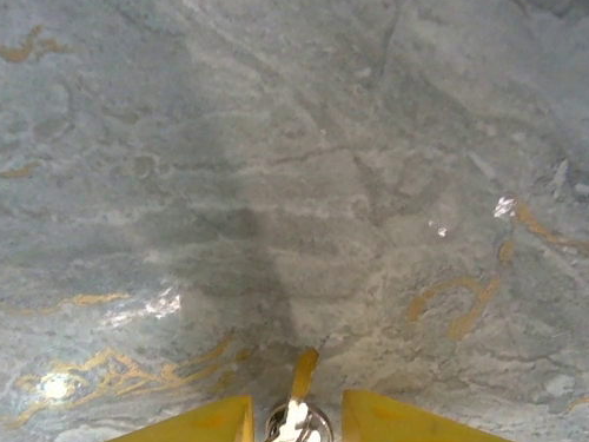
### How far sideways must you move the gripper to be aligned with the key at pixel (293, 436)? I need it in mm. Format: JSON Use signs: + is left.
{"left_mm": 1}

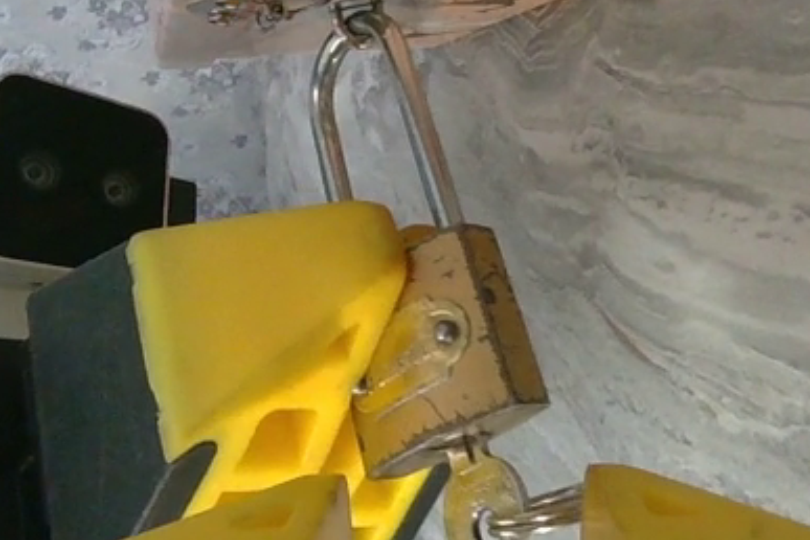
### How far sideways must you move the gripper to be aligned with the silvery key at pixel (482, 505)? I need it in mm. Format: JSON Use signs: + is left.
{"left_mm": -2}

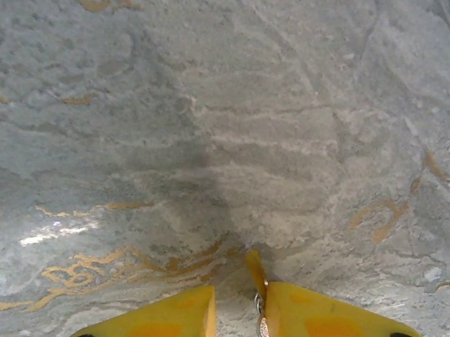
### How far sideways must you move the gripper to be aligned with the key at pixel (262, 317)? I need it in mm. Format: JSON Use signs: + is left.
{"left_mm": -6}

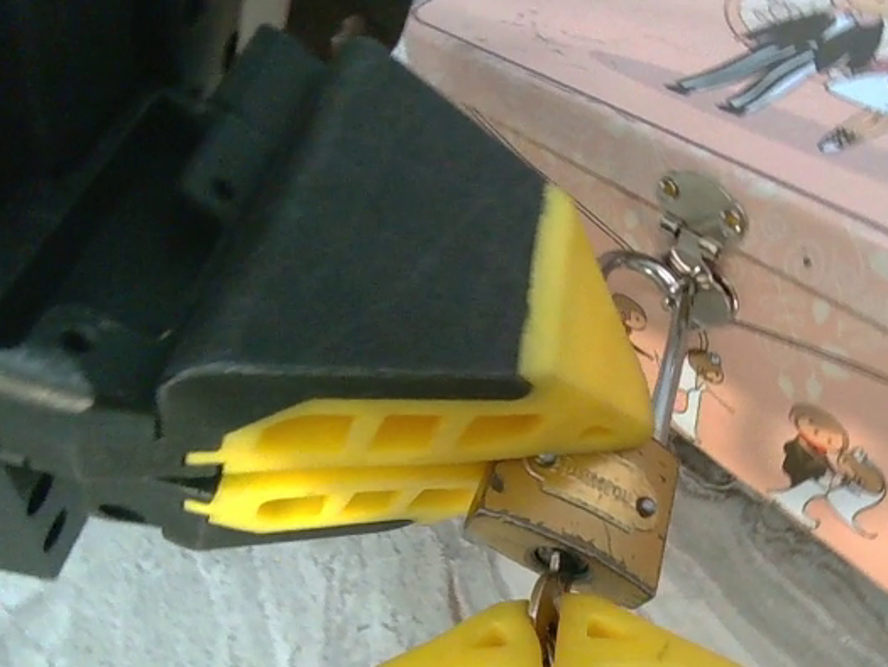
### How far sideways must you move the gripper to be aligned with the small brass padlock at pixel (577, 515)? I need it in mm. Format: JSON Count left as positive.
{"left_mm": -4}

